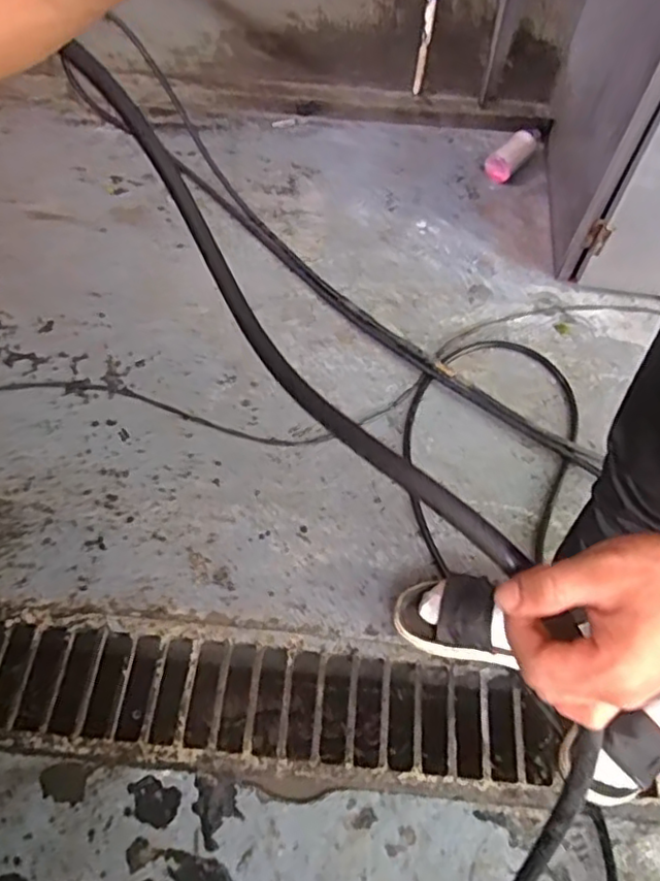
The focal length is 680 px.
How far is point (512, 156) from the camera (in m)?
1.593
